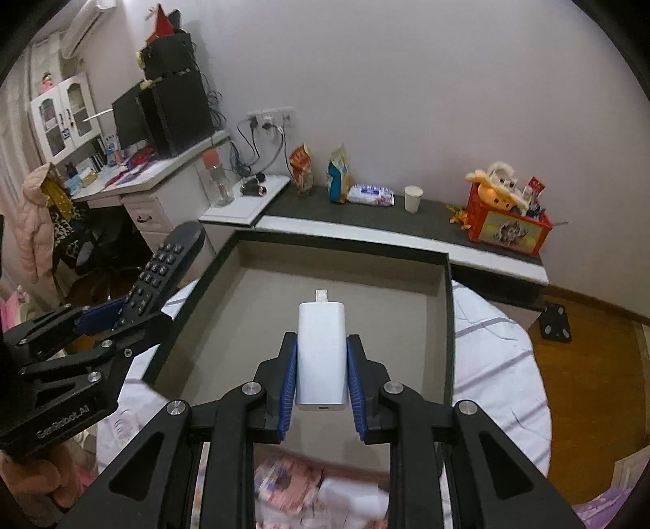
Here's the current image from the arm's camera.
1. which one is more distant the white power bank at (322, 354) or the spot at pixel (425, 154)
The spot at pixel (425, 154).
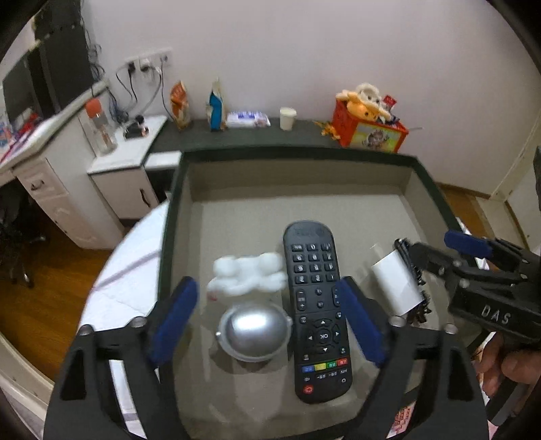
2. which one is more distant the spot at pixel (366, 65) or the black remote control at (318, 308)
The spot at pixel (366, 65).
